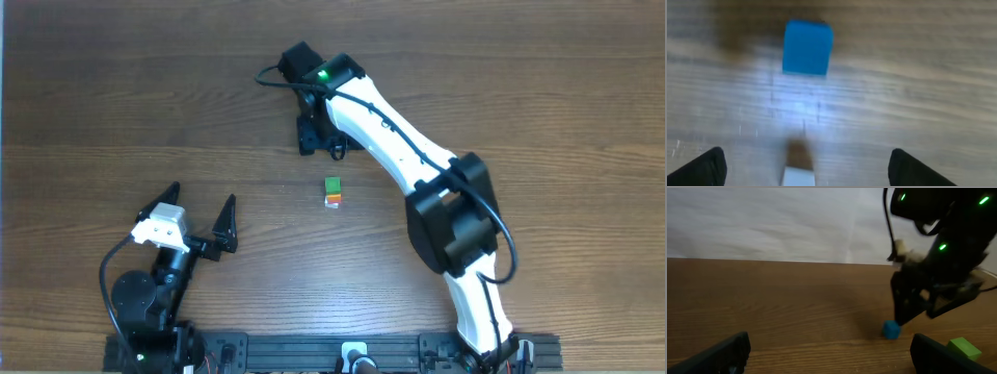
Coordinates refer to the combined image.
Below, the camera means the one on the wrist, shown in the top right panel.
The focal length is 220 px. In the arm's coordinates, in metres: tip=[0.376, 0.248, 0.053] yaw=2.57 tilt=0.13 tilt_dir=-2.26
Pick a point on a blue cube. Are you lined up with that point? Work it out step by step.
Blue cube: at (807, 47)
Where the gripper would land: (807, 97)
Gap right in the image ≈ -0.002 m
Gap up in the image ≈ 0.042 m
Image right, in the arm's axes = (cos(yaw), sin(yaw)) = (cos(2.57), sin(2.57)) = (-0.841, 0.541)
Image up, in the arm's axes = (-sin(yaw), cos(yaw)) = (-0.541, -0.841)
Move = gap right * image right + gap up * image up = -0.002 * (-0.841, 0.541) + 0.042 * (-0.541, -0.841) = (-0.021, -0.036) m
New position = tip + move = (0.376, 0.248) + (-0.021, -0.036) = (0.355, 0.212) m
Length of the move = sqrt((-0.021)^2 + (-0.036)^2) = 0.042 m
Lined up (within 0.02 m)? 0.042 >= 0.02, so no
